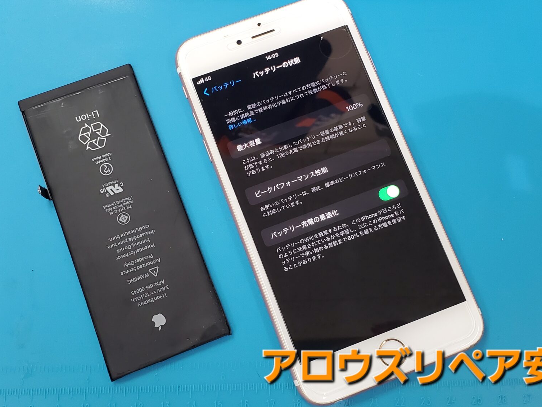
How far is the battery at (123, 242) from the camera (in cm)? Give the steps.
Edges: (68, 83), (171, 357)
Physical size ~ 11.7 cm
Size in the image = sqrt((171 - 68)**2 + (357 - 83)**2) = 293 px
Focal length ~ 610 px
Distance from the camera = focal length * physical size / size in the image = 610 * 11.7 / 293 = 24.4 cm
